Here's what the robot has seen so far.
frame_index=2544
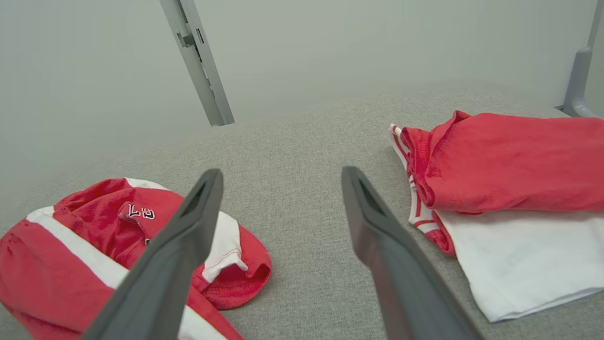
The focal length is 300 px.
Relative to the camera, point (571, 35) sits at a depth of 774 mm.
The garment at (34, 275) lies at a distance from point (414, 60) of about 843 mm.
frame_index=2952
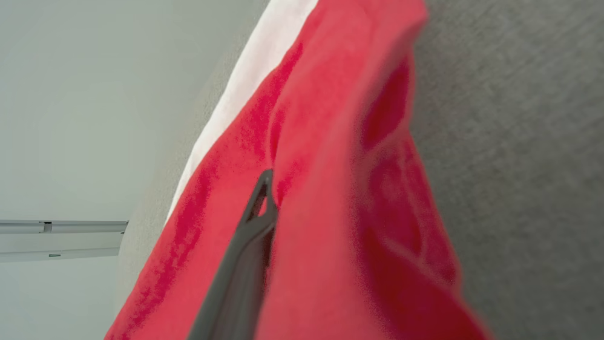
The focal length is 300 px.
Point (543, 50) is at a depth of 73 mm.
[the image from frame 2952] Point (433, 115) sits 91 mm from the camera.
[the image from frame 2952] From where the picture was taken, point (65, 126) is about 637 mm away.
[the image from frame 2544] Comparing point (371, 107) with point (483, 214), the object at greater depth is point (371, 107).
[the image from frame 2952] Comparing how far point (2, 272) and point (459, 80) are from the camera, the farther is point (2, 272).
